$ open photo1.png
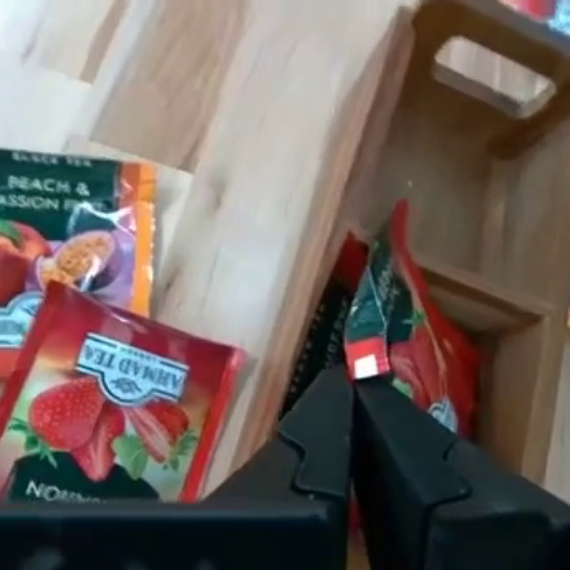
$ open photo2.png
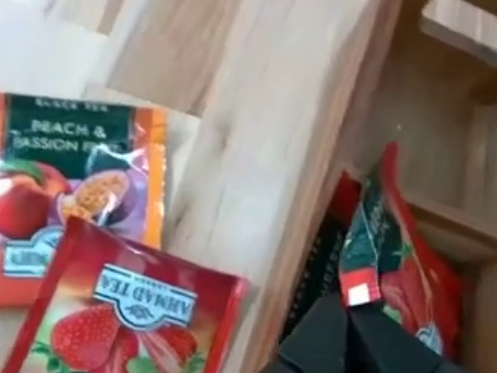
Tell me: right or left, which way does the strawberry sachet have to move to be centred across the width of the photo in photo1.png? right
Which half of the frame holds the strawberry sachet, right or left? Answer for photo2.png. left
